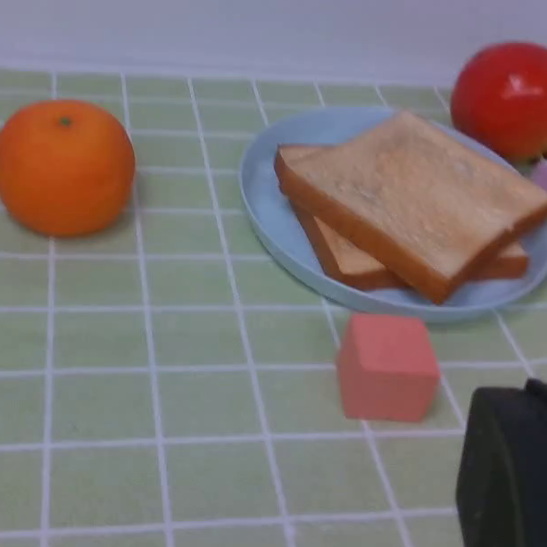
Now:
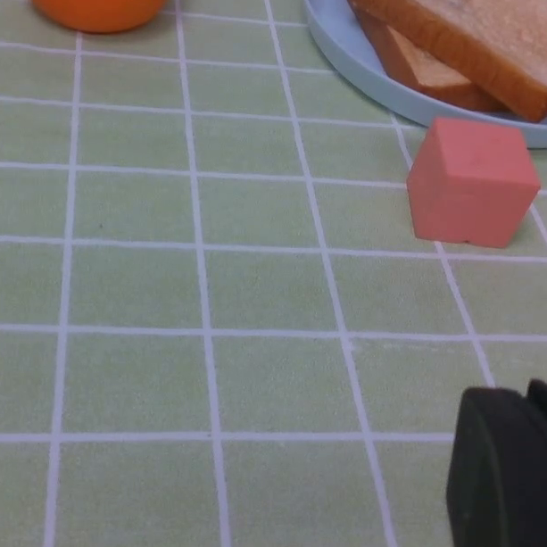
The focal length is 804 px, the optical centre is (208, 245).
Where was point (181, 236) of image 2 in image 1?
[144, 431]
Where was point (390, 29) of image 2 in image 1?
[316, 218]
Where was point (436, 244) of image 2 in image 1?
[363, 423]
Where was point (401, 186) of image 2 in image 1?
[331, 366]
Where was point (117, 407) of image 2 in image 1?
out of view
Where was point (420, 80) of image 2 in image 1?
[342, 268]
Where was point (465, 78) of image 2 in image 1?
[380, 264]
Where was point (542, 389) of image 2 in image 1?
on the gripper
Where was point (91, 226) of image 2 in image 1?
[66, 428]
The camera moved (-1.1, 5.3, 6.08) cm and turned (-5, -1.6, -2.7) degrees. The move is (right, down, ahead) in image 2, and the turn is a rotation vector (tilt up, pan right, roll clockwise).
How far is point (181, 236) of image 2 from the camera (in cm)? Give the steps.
In image 1: (144, 431)
Lens distortion: small
Corrected for the turn = (144, 431) rotated by (5, 1.6, 2.7) degrees = (160, 355)
Disparity in y = 355 − 236 = 119 px
Pixels from centre = 355 − 245 = 110 px
Depth = (focal length × move down − pixels from centre × move ahead) ÷ disparity = (804 × 5.3 − 110 × 6.08) ÷ 119 = (4261.2 − 668.8) ÷ 119 = 3592.4 ÷ 119 = 30.2 cm
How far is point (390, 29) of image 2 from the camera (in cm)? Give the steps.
In image 1: (316, 218)
Lens distortion: small
Corrected for the turn = (316, 218) rotated by (5, 1.6, 2.7) degrees = (343, 153)
Disparity in y = 153 − 29 = 124 px
Pixels from centre = 153 − 245 = -92 px
Depth = (focal length × move down − pixels from centre × move ahead) ÷ disparity = (804 × 5.3 − (-92) × 6.08) ÷ 124 = (4261.2 − (-559.36)) ÷ 124 = 4820.56 ÷ 124 = 38.9 cm
